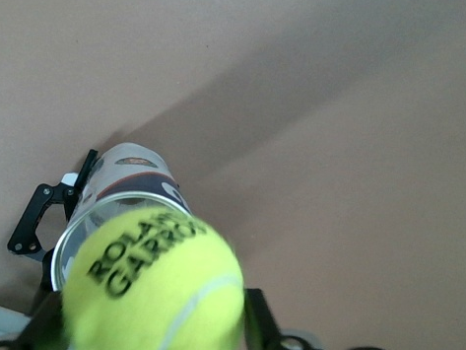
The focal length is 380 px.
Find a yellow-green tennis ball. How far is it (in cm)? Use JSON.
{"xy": [153, 293], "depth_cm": 11.9}
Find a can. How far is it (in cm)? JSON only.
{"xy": [131, 177], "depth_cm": 24.1}
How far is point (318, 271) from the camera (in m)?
0.432
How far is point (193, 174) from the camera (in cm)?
38.5
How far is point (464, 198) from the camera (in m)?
0.426
